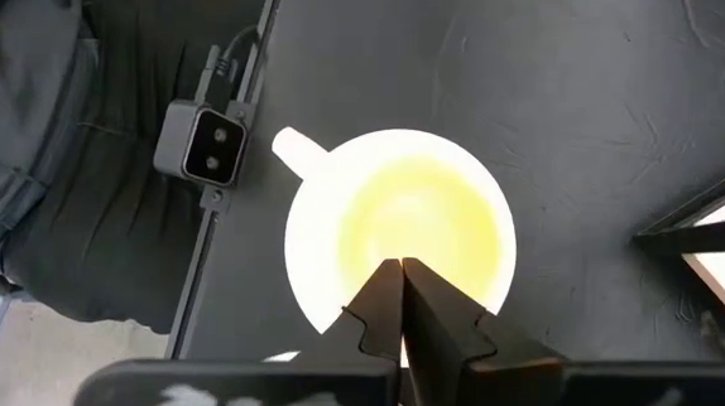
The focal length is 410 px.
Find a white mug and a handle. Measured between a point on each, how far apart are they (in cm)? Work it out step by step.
White mug: at (334, 172), depth: about 15.9 cm
Handle: at (297, 150), depth: about 17.8 cm
Gap across the image: about 2.0 cm
Depth gap = 17.8 - 15.9 = 1.9 cm
Total distance = sqrt(gap across the image^2 + depth gap^2) = sqrt(2.0^2 + 1.9^2) = 2.8 cm
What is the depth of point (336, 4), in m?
0.276
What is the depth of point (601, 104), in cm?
21.9
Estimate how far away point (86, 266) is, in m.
0.610
